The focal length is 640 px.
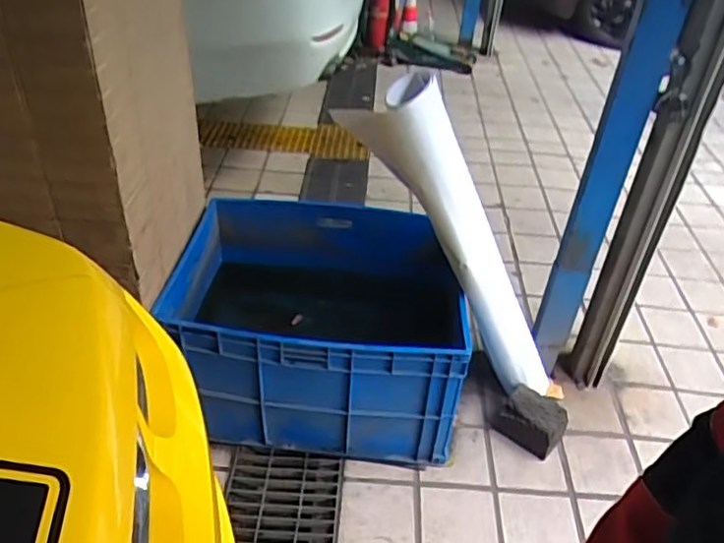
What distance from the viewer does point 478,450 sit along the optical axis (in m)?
1.874

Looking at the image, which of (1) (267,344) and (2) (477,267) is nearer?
(1) (267,344)

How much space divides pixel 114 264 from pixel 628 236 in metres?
1.369

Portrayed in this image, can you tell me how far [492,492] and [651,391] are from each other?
0.717 metres

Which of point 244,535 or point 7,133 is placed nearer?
point 7,133

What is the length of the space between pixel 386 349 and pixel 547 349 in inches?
28.98

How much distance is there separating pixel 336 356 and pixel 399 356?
0.506ft

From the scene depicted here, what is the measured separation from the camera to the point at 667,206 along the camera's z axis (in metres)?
1.677

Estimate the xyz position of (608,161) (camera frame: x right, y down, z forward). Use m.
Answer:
(0.632, -0.281, 1.630)

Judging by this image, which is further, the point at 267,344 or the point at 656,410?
the point at 656,410

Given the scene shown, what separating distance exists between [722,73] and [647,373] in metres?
1.116

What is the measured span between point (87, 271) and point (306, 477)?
1166 millimetres

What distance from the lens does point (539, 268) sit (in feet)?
8.464

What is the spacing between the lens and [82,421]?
84.0 centimetres

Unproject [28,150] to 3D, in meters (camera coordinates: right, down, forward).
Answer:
(-0.732, -0.264, 1.392)

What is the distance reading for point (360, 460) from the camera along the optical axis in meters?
1.836

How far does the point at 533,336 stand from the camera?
2.045 m

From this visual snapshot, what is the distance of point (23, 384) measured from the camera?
790 millimetres

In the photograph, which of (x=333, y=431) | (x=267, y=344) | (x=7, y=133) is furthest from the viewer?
(x=333, y=431)

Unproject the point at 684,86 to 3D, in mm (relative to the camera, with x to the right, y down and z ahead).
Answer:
(737, -424, 1455)

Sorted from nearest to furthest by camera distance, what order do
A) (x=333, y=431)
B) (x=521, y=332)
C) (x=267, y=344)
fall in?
(x=267, y=344) → (x=333, y=431) → (x=521, y=332)

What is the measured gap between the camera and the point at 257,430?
1.821 meters

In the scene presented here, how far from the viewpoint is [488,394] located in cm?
203.4
